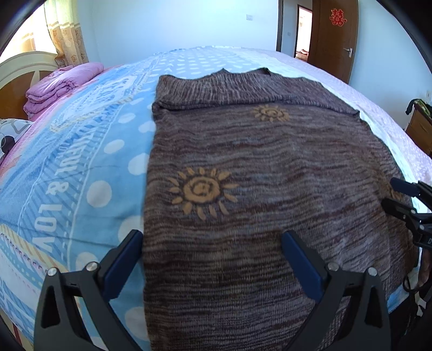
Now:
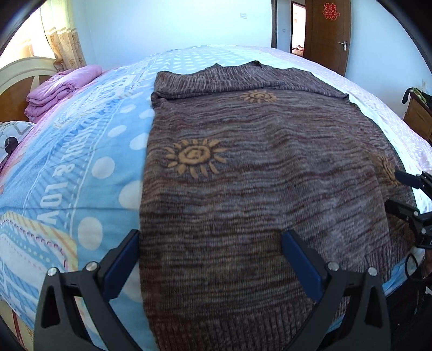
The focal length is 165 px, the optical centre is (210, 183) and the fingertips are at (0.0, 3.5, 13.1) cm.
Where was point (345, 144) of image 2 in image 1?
[357, 174]
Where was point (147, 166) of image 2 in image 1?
[148, 200]
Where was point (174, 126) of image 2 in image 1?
[178, 148]
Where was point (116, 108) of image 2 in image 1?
[114, 116]
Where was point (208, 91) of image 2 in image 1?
[215, 102]
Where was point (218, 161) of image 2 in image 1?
[228, 200]
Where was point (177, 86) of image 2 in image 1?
[181, 94]
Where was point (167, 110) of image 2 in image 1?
[170, 125]
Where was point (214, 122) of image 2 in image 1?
[223, 145]
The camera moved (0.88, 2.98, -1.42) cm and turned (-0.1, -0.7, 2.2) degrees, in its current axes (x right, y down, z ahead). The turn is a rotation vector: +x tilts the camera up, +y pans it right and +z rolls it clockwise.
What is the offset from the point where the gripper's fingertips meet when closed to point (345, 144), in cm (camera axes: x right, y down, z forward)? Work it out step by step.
Same point in image 1: (357, 174)
Lens distortion: too large to triangulate
Estimated depth ≈ 14.6 cm
Right of the camera ≈ 16.2 cm
Down from the camera ≈ -4.7 cm
From the fingertips = (right, down, depth) - fingertips = (16.2, -4.7, 14.6) - (0.0, 3.5, 13.1) = (16.2, -8.2, 1.5) cm
If I closed now, would that point be between the fingertips? no
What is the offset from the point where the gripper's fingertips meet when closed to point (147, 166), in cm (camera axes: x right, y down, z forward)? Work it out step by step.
Same point in image 1: (148, 200)
Lens distortion: small
With the camera's turn undone = (148, 200) rotated by (0.1, 0.7, -2.2) degrees = (151, 202)
Disparity in y = 202 - 166 = 36 px
Pixels from centre = 202 - 183 = 19 px
Depth = (focal length * move down - pixels from centre * move ahead) / disparity = (165 * 2.98 - 19 * (-1.42)) / 36 = (491.7 - (-26.98)) / 36 = 518.68 / 36 = 14.4 cm
Right of the camera ≈ -5.9 cm
Down from the camera ≈ -1.6 cm
From the fingertips = (right, down, depth) - fingertips = (-5.9, -1.6, 14.4) - (0.0, 3.5, 13.1) = (-5.9, -5.1, 1.3) cm
If I closed now, would that point be between the fingertips? no
